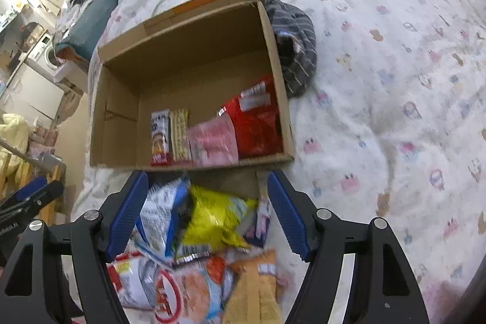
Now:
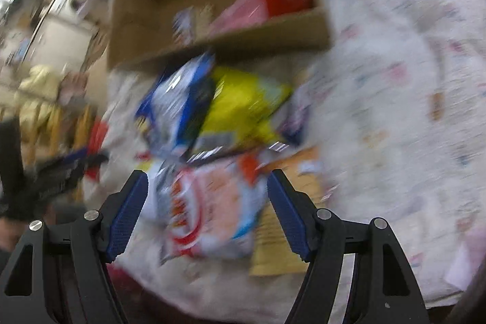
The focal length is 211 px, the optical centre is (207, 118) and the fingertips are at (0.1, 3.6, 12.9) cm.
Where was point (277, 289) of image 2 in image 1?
out of view
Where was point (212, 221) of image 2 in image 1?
[188, 308]
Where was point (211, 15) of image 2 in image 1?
[187, 122]
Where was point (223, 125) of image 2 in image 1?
[199, 237]
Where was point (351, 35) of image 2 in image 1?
[313, 148]
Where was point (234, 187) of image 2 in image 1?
[204, 284]
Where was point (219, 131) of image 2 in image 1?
[196, 242]
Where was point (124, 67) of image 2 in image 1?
[105, 166]
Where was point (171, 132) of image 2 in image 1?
[160, 246]
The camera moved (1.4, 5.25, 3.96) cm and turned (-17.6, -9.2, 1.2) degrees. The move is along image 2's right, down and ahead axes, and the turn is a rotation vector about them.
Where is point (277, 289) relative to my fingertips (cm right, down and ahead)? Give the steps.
Match in image 1: out of view, so can't triangulate
Estimated depth ~ 12.2 cm
Right of the camera ~ 5.7 cm
Down from the camera ~ 13.8 cm
Offset = (right, down, depth) - fingertips = (5.7, 13.8, 12.2) - (0.1, 3.6, 12.9) = (5.6, 10.2, -0.7) cm
Between the fingers? no
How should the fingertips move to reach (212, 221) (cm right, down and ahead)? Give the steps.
Match in image 1: (188, 308)
Lens distortion: too large to triangulate
Estimated depth ~ 14.8 cm
Right of the camera ~ 0.4 cm
Down from the camera ~ 7.9 cm
Offset = (right, down, depth) - fingertips = (0.4, 7.9, 14.8) - (0.1, 3.6, 12.9) = (0.3, 4.3, 1.9) cm
Between the fingers? no
